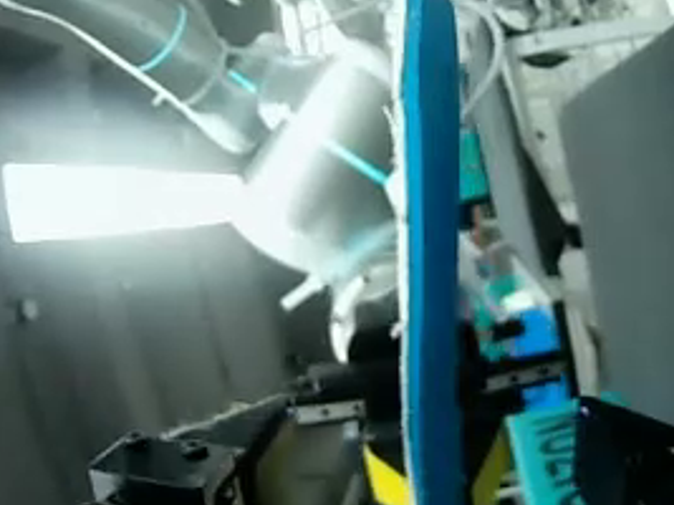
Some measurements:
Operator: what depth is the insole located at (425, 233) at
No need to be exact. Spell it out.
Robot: Ten centimetres.
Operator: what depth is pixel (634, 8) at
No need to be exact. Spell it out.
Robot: One hundred seventy centimetres.
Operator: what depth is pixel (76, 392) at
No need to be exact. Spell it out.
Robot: Two hundred eighty-six centimetres.
